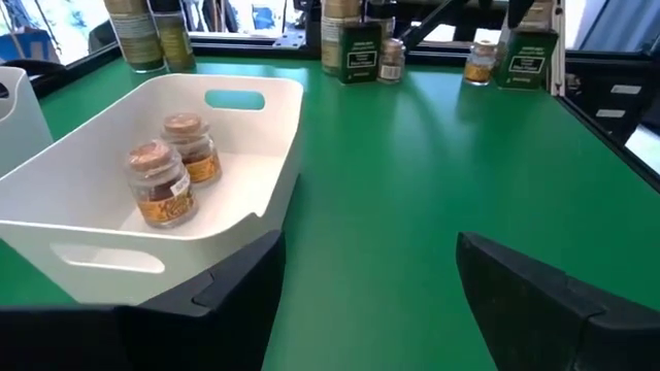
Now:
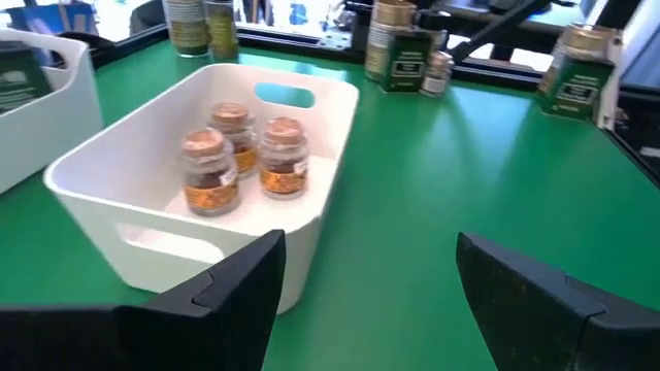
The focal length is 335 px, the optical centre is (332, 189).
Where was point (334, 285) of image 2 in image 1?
[296, 280]
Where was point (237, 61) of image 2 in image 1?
[193, 71]
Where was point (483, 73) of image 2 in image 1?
[438, 55]
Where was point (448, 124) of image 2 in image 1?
[409, 108]
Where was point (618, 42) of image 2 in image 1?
[559, 11]
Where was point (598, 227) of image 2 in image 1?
[553, 190]
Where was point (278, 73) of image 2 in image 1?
[224, 78]
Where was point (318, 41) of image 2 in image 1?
[274, 42]
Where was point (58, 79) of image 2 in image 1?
[0, 109]
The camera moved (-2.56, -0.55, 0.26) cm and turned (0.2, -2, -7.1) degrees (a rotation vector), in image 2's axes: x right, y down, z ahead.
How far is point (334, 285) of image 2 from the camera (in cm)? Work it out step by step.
Match in image 1: (296, 280)
Lens distortion: small
Corrected for the turn = (296, 280) rotated by (-0.2, 2, 7.1) degrees = (297, 277)
Disparity in x = 297 - 334 = -37 px
Pixels from centre = 297 - 332 = -35 px
Depth = (focal length * move right - pixels from centre * move ahead) / disparity = (335 * (-2.56) - (-35) * 0.26) / (-37) = (-857.6 - (-9.1)) / (-37) = -848.5 / (-37) = 22.9 cm
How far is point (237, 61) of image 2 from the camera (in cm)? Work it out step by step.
Match in image 1: (193, 71)
Lens distortion: small
Corrected for the turn = (193, 71) rotated by (-0.2, 2, 7.1) degrees = (222, 59)
Disparity in x = 222 - 237 = -15 px
Pixels from centre = 222 - 332 = -110 px
Depth = (focal length * move right - pixels from centre * move ahead) / disparity = (335 * (-2.56) - (-110) * 0.26) / (-15) = (-857.6 - (-28.6)) / (-15) = -829 / (-15) = 55.3 cm
